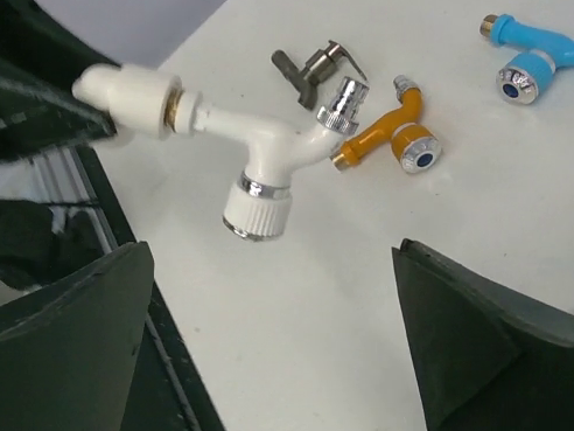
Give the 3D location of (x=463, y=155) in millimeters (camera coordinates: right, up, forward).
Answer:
(158, 54, 409)

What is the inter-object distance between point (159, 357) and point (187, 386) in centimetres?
4.7

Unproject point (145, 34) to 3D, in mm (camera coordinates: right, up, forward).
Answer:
(-237, 302, 740)

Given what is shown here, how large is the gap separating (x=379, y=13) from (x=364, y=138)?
0.188 meters

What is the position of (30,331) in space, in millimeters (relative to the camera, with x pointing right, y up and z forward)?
(-44, -20, 78)

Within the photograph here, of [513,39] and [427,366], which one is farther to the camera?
[513,39]

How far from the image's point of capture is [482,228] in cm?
37.6

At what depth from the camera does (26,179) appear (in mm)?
746

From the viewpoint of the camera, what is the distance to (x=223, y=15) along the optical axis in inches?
26.69

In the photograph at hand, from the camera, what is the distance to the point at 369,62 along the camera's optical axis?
0.504m

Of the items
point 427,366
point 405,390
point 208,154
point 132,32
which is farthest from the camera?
point 132,32

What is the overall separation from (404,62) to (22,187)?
63.4 cm

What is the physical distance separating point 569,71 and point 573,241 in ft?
0.514

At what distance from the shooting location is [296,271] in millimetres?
441

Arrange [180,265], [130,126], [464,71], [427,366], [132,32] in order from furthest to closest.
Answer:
[132,32] > [180,265] > [464,71] > [130,126] > [427,366]

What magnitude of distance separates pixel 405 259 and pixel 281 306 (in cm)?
30.6

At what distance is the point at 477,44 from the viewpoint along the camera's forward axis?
44.8 cm

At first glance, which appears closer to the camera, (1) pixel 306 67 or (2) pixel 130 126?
(2) pixel 130 126

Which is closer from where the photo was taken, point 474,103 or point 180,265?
point 474,103

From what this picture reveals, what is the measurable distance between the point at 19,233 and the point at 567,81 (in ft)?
1.780

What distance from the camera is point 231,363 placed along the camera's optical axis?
433 mm

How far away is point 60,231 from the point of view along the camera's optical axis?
0.616 meters

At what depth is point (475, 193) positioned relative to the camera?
0.391 metres
